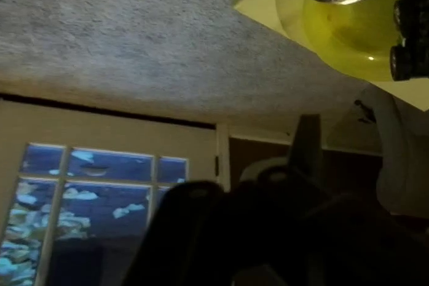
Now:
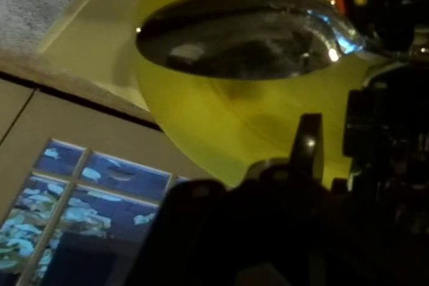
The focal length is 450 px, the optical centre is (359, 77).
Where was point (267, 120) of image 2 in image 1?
[344, 29]
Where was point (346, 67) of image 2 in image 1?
out of view
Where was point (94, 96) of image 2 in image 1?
[61, 96]
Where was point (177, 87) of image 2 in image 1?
[310, 13]
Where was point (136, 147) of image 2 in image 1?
[113, 138]
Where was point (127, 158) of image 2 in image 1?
[108, 148]
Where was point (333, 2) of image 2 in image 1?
out of view
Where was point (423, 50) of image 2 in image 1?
out of view
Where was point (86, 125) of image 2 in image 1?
[59, 124]
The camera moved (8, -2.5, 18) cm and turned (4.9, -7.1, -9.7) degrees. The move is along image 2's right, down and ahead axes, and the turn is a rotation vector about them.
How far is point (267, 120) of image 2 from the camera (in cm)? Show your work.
In image 1: (344, 29)
Lens distortion: small
With the camera's turn undone = (344, 29) rotated by (-4.9, 7.1, 9.7) degrees = (405, 70)
Disparity in x = 405 - 267 = 138 px
Pixels from centre = 405 - 359 = 46 px
Depth = (focal length * move right - pixels from centre * move ahead) / disparity = (450 * 8 - 46 * 18) / 138 = (3600 - 828) / 138 = 2772 / 138 = 20.1 cm
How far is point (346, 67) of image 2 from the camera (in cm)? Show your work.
In image 1: out of view, so can't triangulate
Depth: about 17.5 cm
